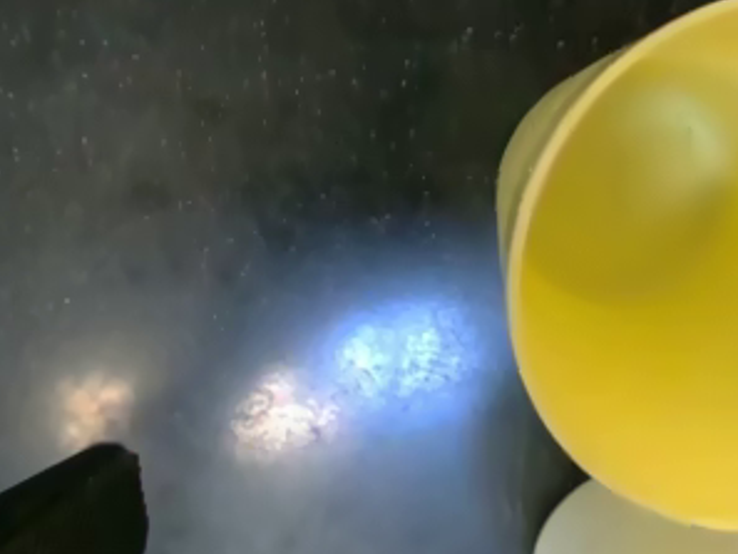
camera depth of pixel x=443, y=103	176 millimeters
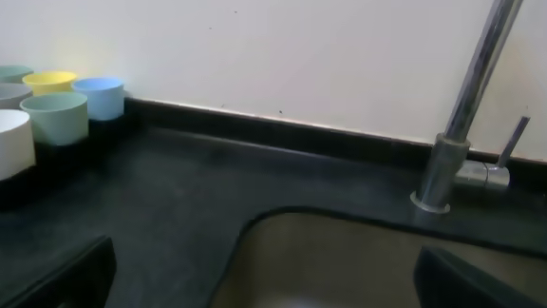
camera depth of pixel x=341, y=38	428 millimeters
